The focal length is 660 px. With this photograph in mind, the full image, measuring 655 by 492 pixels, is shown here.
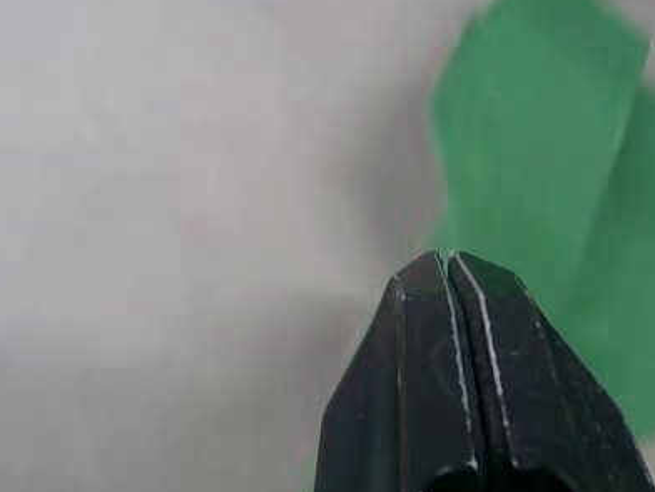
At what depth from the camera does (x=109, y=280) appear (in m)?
0.13

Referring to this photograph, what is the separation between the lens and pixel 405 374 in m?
0.07

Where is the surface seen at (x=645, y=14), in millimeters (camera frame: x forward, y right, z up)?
(173, 89, 65)

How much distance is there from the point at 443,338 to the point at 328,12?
12.0 cm

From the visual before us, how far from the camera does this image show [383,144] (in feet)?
0.48

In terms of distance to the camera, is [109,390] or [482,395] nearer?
[482,395]

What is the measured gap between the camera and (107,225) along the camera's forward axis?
0.13 meters

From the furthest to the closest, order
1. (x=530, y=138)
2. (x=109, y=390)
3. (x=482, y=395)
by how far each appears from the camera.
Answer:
(x=530, y=138)
(x=109, y=390)
(x=482, y=395)

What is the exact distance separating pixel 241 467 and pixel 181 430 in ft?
0.04

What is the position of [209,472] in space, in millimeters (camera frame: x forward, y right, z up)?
(110, -19, -37)

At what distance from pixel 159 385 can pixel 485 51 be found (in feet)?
0.36

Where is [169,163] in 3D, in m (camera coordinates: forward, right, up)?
(0.141, -0.033, 0.017)

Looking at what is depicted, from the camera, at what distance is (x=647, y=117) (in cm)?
16.1

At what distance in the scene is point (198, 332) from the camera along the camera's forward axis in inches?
4.80

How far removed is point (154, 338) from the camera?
12.1cm

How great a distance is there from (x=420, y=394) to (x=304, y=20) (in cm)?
12.5

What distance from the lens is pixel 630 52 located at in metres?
0.17

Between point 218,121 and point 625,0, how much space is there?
0.389 ft

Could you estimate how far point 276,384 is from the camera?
0.12m

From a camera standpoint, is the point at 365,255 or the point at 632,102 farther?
the point at 632,102

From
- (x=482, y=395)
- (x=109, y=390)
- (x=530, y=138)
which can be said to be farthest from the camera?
(x=530, y=138)
